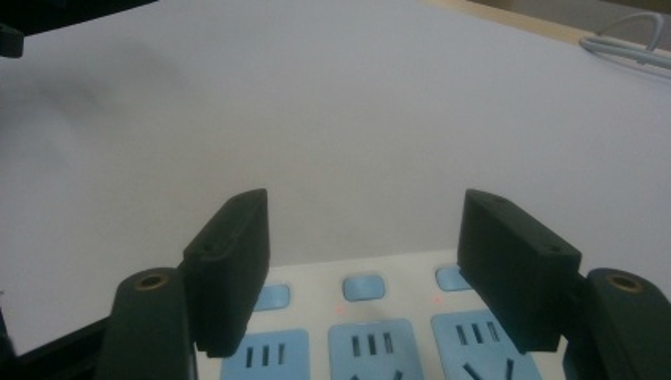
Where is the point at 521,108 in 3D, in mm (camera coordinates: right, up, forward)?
(152, 66, 279)

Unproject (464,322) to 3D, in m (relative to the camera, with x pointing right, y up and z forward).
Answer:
(0.052, -0.053, 0.138)

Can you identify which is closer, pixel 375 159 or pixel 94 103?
pixel 375 159

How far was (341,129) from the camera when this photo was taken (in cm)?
27.2

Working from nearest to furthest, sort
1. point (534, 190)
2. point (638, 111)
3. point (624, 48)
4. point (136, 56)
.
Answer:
point (534, 190), point (638, 111), point (624, 48), point (136, 56)

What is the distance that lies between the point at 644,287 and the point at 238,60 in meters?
0.365

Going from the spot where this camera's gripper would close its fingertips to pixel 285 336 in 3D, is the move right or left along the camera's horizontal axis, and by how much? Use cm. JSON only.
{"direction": "left", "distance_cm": 2.9}

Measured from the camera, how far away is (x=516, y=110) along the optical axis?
0.278 metres

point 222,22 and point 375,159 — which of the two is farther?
point 222,22

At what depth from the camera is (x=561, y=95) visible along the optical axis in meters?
0.288

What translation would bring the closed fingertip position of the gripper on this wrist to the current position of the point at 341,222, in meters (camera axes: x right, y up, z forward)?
(-0.005, -0.014, 0.099)

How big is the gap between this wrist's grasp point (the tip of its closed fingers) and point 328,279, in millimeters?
56

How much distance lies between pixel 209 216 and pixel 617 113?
318 millimetres

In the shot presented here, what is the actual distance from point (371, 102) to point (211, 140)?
0.135m

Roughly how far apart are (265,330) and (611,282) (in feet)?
0.386

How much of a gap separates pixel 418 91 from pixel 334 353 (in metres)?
0.239

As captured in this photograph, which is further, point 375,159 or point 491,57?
point 491,57

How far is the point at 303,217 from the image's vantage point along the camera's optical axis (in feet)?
0.707

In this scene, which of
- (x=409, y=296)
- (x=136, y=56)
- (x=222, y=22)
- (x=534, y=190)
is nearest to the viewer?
(x=409, y=296)

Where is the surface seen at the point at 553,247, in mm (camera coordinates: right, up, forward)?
(46, -12, 71)

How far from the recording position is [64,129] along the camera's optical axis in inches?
11.44

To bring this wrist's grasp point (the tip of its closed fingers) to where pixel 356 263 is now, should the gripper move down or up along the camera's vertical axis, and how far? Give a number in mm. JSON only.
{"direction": "down", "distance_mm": 28}

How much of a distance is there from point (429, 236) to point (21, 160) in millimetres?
310

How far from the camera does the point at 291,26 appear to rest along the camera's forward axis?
0.405 metres

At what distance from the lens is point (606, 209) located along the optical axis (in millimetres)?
209

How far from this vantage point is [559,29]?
397mm

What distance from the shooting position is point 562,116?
27.0 cm
